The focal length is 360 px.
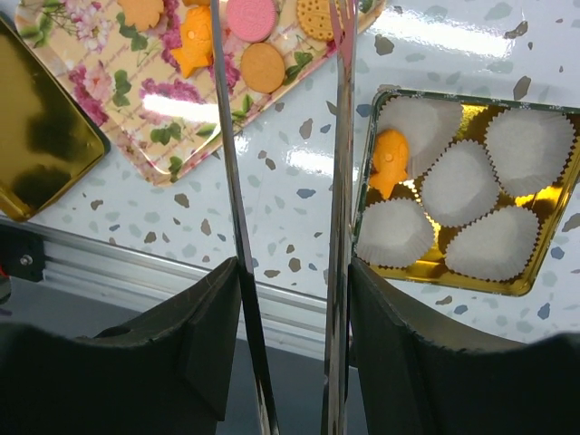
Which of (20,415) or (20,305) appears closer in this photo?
(20,415)

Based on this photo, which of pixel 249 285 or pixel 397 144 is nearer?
pixel 249 285

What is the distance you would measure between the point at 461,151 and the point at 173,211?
0.306 m

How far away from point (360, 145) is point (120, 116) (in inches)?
9.82

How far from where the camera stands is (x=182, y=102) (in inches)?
13.91

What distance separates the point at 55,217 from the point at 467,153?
0.467m

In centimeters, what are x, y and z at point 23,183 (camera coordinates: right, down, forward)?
(-32.5, -4.7, 41.7)

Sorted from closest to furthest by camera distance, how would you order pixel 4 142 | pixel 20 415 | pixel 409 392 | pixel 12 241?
pixel 20 415
pixel 409 392
pixel 4 142
pixel 12 241

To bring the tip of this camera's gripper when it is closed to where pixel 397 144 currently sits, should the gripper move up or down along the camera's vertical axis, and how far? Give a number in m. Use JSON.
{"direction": "up", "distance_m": 0.089}

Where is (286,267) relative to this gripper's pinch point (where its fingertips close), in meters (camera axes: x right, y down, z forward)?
(-0.011, 0.034, 0.267)

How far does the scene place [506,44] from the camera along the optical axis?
0.987ft

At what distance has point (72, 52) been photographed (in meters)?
0.349

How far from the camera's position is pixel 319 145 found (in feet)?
1.168

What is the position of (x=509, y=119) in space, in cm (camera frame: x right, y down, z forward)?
(17.9, -8.7, 29.7)

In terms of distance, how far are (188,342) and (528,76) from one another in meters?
0.358

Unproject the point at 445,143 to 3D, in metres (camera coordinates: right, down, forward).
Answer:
(0.129, -0.069, 0.309)

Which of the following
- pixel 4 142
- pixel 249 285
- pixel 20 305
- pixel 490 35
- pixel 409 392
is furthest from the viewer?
pixel 20 305

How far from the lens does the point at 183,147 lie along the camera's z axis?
373 millimetres

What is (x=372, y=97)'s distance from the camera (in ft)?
1.089

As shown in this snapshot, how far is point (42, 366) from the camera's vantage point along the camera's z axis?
1.44 inches

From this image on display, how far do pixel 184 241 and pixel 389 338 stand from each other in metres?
0.373

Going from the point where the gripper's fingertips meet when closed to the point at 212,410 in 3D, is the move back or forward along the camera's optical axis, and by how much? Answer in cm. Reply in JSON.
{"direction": "back", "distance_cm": 5.4}

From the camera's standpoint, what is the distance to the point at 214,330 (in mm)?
97

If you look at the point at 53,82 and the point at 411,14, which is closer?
the point at 411,14

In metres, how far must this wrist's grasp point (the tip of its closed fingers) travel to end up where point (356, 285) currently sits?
0.035

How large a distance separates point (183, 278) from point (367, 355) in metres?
0.374

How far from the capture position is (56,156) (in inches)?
15.68
